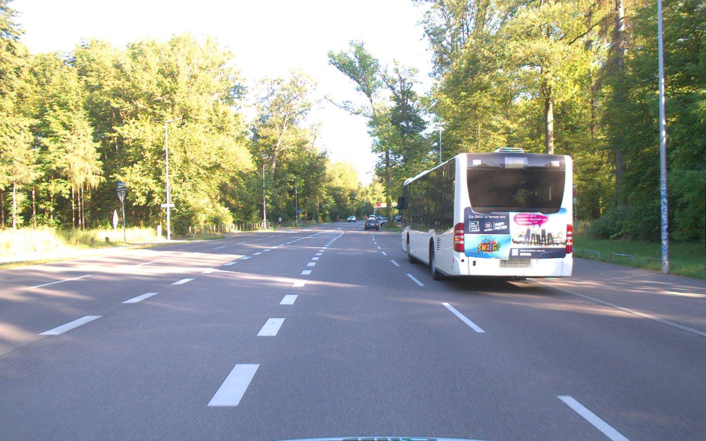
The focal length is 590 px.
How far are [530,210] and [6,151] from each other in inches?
896

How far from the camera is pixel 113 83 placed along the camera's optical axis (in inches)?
1867

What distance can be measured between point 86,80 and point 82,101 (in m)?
4.84

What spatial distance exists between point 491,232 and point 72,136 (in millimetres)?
50752

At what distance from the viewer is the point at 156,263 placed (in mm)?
20496

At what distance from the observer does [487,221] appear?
11598 mm

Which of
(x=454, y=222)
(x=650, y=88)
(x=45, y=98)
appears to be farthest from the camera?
(x=45, y=98)

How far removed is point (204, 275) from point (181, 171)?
1409 inches

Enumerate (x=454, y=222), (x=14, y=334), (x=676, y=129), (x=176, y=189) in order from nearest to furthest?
1. (x=14, y=334)
2. (x=454, y=222)
3. (x=676, y=129)
4. (x=176, y=189)

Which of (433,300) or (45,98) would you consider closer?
(433,300)

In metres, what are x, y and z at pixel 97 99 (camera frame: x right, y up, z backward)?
(-22.74, 9.76, -51.67)

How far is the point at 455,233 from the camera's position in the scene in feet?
41.1

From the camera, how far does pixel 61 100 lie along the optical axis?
1990 inches

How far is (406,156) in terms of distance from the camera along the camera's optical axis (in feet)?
253

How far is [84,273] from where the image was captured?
643 inches

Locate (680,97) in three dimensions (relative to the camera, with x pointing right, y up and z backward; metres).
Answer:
(14.61, 5.17, -27.01)

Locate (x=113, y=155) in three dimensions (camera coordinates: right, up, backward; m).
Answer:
(-24.25, 5.78, -58.72)

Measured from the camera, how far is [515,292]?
12654 mm

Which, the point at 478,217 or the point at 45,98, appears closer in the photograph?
the point at 478,217

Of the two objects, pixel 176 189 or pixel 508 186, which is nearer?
pixel 508 186

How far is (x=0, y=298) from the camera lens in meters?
11.2

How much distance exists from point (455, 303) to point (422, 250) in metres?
7.02

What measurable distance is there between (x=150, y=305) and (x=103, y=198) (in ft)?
206
